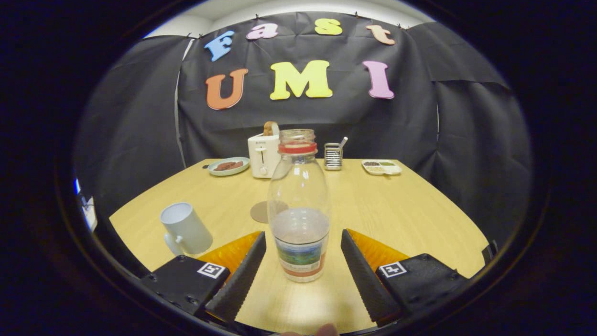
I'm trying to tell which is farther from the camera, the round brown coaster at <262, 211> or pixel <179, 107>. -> pixel <179, 107>
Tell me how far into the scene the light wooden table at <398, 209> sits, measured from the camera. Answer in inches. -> 12.6
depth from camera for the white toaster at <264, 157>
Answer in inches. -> 20.3
